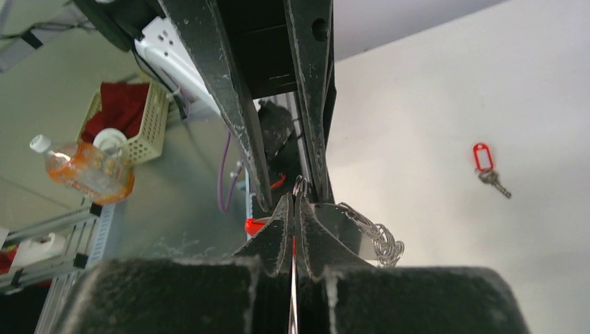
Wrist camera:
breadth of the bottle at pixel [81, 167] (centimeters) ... 9.4
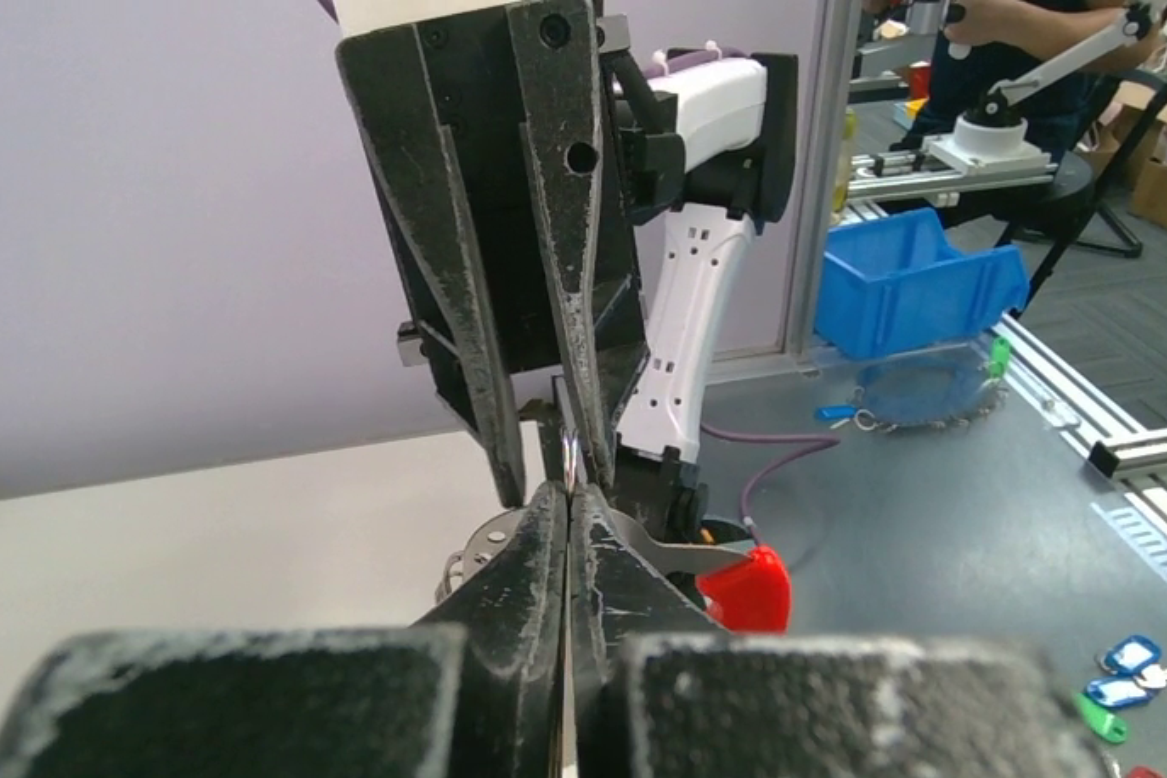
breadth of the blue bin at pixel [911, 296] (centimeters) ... 23.4
